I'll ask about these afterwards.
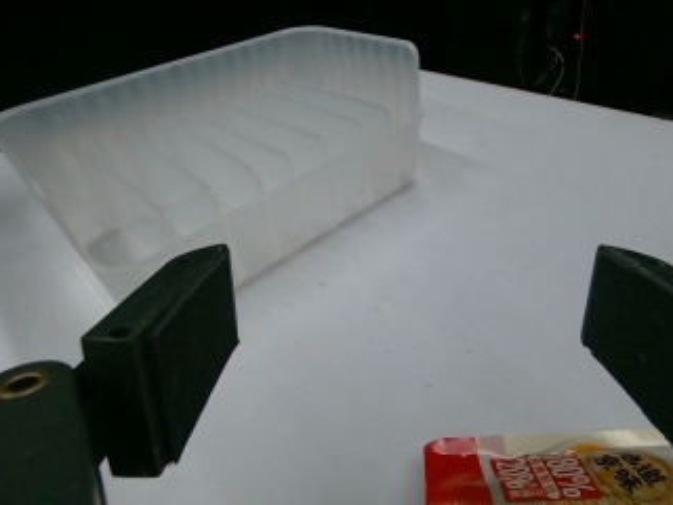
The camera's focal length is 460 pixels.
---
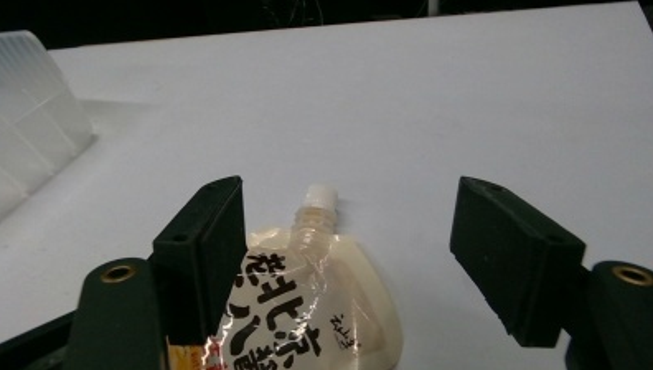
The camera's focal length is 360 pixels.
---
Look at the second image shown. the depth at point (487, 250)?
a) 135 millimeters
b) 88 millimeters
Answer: b) 88 millimeters
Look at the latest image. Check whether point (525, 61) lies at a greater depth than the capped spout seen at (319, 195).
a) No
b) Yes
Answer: b) Yes
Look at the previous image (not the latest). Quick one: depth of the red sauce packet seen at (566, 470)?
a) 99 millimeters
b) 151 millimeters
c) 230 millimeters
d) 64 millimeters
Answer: b) 151 millimeters
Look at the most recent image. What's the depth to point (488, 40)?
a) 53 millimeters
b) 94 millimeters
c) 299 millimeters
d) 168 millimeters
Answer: c) 299 millimeters
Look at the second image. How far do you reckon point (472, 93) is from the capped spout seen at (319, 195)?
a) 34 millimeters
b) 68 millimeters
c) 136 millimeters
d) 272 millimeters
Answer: c) 136 millimeters
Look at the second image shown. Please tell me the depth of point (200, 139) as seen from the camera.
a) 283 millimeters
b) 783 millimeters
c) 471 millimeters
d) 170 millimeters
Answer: a) 283 millimeters
